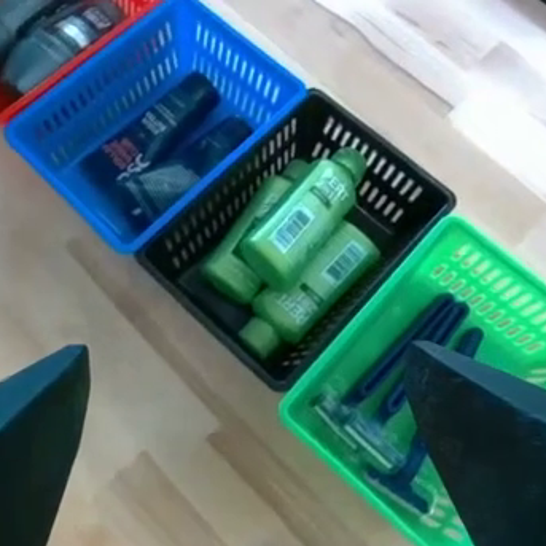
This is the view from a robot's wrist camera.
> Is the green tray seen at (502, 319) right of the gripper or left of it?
Right.
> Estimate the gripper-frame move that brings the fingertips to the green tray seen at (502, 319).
Right: 16.4 cm, then down: 7.1 cm, then forward: 18.9 cm.
